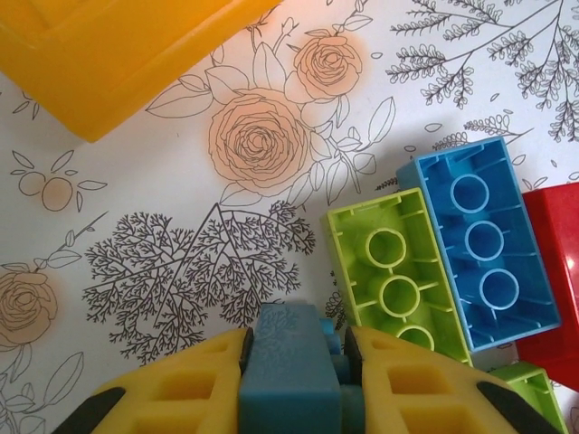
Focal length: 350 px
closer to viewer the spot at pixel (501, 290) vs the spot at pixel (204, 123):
spot at pixel (501, 290)
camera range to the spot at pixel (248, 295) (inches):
5.1
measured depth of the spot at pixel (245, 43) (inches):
5.5
